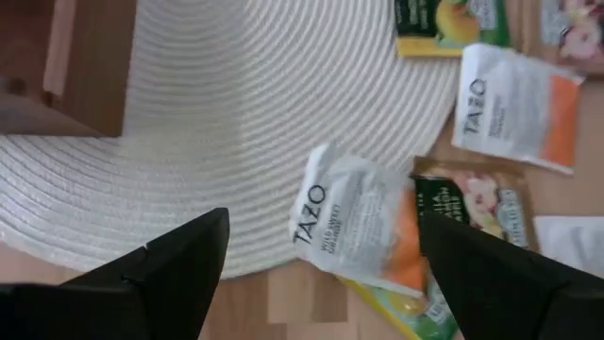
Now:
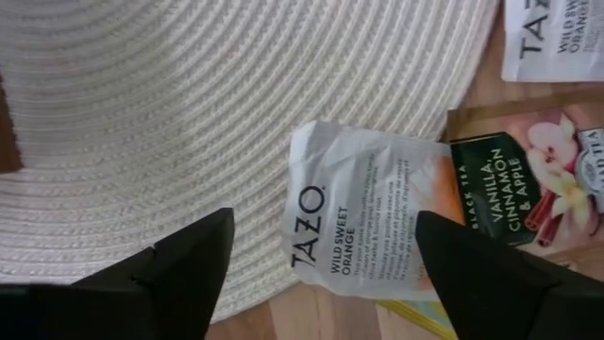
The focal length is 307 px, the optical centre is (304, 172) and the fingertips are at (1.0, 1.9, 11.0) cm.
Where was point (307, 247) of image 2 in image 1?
[307, 227]
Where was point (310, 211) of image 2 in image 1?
[314, 201]
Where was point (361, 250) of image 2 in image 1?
[344, 237]
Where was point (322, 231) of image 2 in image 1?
[319, 218]
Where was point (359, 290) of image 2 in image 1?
[338, 267]
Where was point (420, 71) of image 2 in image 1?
[401, 130]
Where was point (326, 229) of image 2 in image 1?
[322, 217]
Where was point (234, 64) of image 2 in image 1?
[282, 101]
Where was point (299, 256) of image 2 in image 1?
[300, 233]
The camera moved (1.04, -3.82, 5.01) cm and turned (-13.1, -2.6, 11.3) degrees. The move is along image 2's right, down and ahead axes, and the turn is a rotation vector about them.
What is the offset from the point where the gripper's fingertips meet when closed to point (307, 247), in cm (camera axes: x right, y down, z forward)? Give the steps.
Same point in image 1: (307, 227)
Lens distortion: small
With the camera's turn undone = (307, 227) rotated by (13.1, 2.6, -11.3) degrees = (325, 154)
Parallax in y = 154 − 247 = -93 px
Pixels from centre = 154 − 172 = -18 px
Depth = (focal length × move down − pixels from centre × move ahead) / parallax = (307 × (-3.82) − (-18) × 5.01) / (-93) = (-1172.74 − (-90.18)) / (-93) = -1082.56 / (-93) = 11.6 cm
Right of the camera = (x − centre x) × depth / focal length = (307 − 304) × 11.6 / 307 = 0.1 cm
Down from the camera = (y − centre y) × depth / focal length = (247 − 172) × 11.6 / 307 = 2.8 cm
Offset = (right, down, depth) − fingertips = (0.1, 2.8, 11.6) − (1.0, 1.9, 11.0) = (-0.9, 0.9, 0.6) cm
Would closing now pinch that exact spot? maybe
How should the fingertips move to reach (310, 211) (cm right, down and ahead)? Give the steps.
Same point in image 1: (314, 201)
Lens distortion: small
With the camera's turn undone = (314, 201) rotated by (13.1, 2.6, -11.3) degrees = (327, 127)
Parallax in y = 127 − 211 = -84 px
Pixels from centre = 127 − 172 = -45 px
Depth = (focal length × move down − pixels from centre × move ahead) / parallax = (307 × (-3.82) − (-45) × 5.01) / (-84) = (-1172.74 − (-225.45)) / (-84) = -947.29 / (-84) = 11.3 cm
Right of the camera = (x − centre x) × depth / focal length = (310 − 304) × 11.3 / 307 = 0.2 cm
Down from the camera = (y − centre y) × depth / focal length = (211 − 172) × 11.3 / 307 = 1.4 cm
Offset = (right, down, depth) − fingertips = (0.2, 1.4, 11.3) − (1.0, 1.9, 11.0) = (-0.8, -0.5, 0.3) cm
Would closing now pinch that exact spot? yes
